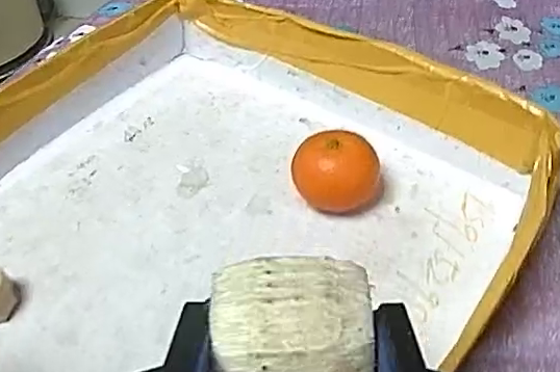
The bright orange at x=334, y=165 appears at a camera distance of 243 millimeters.
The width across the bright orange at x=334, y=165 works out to 34 millimeters.
